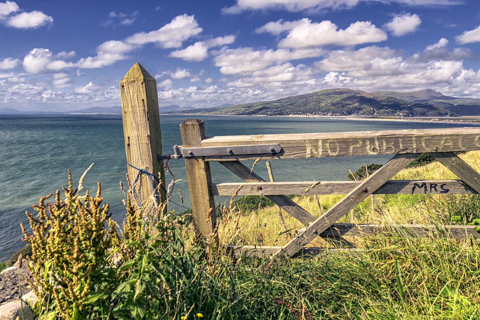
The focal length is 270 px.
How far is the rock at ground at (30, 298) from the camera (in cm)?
210.7
